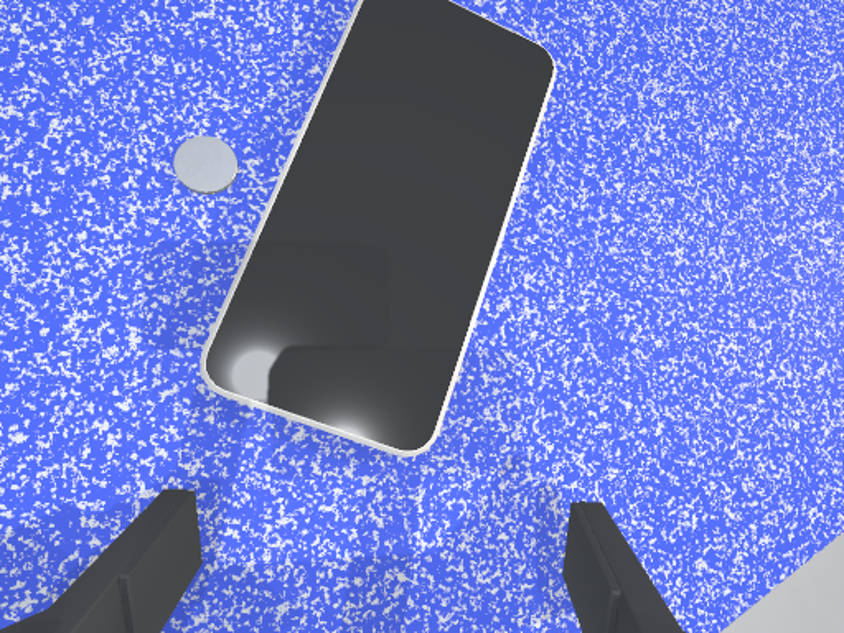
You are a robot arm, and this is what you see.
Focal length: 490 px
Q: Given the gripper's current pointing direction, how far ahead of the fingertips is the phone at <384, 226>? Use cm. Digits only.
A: 5.2
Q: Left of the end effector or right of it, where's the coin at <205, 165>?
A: left
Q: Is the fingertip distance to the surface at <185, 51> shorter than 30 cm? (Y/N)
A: Y
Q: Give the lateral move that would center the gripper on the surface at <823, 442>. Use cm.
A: right: 16.9
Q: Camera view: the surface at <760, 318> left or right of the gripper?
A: right
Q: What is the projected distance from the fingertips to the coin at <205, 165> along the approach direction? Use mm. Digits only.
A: 53
